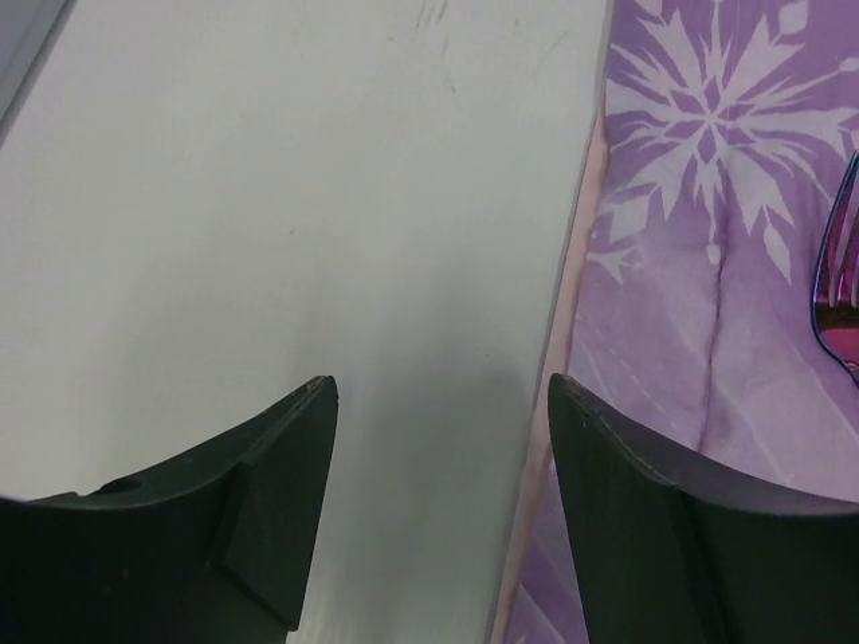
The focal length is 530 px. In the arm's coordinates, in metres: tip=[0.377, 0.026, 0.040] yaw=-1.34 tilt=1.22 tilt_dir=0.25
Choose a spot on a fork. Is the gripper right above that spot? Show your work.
Fork: pixel (836, 275)
Where the gripper would land: (444, 406)
Gap right in the image ≈ 0.130 m
Gap up in the image ≈ 0.040 m
Image right, in the arm's axes = (cos(yaw), sin(yaw)) = (cos(-1.34), sin(-1.34)) = (0.229, -0.973)
Image up, in the arm's axes = (-sin(yaw), cos(yaw)) = (0.973, 0.229)
Move = gap right × image right + gap up × image up = 0.130 × (0.229, -0.973) + 0.040 × (0.973, 0.229) = (0.069, -0.117) m
Target = tip + move = (0.377, 0.026) + (0.069, -0.117) = (0.446, -0.091) m
Distance to move = √(0.069² + (-0.117)²) = 0.136 m
Lined up (within 0.02 m)? 0.136 ≥ 0.02, so no
